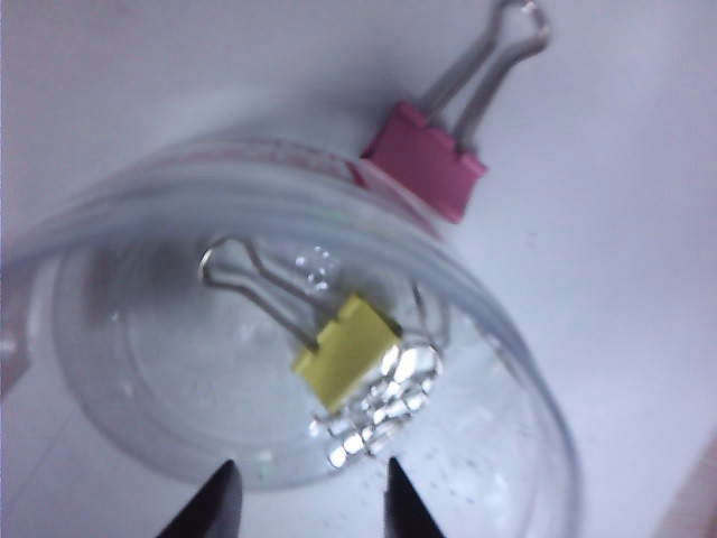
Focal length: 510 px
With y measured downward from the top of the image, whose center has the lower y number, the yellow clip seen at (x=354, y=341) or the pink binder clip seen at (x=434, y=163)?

the pink binder clip

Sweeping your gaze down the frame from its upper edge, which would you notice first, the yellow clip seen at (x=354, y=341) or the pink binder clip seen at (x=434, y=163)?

the pink binder clip

